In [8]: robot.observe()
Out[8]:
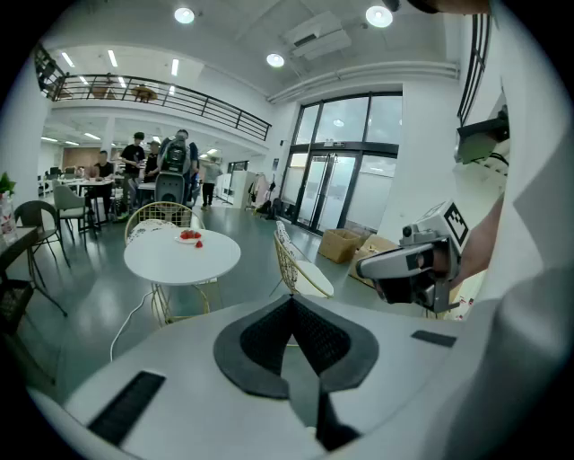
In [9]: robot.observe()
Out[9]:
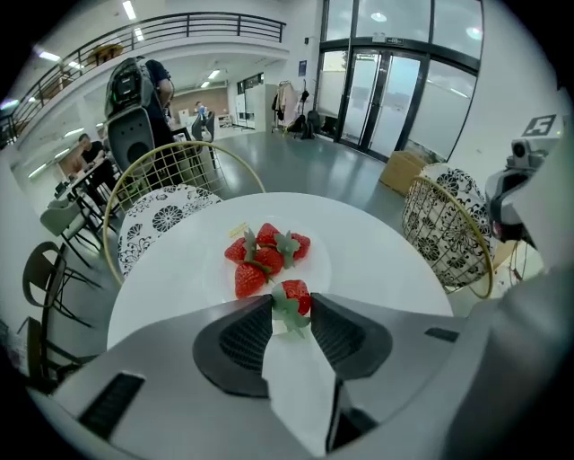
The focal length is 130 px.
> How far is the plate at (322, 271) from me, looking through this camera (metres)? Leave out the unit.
0.15
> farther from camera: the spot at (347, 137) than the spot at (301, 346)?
Yes
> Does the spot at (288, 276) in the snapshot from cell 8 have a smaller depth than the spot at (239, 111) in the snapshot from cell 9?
Yes
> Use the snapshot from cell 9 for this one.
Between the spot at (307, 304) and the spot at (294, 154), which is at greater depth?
spot at (294, 154)
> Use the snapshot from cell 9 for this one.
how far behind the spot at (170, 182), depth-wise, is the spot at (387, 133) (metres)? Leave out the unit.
1.69
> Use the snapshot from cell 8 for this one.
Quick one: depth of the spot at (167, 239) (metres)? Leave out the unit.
0.49
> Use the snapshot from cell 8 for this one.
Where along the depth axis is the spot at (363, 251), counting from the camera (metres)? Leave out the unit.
1.83
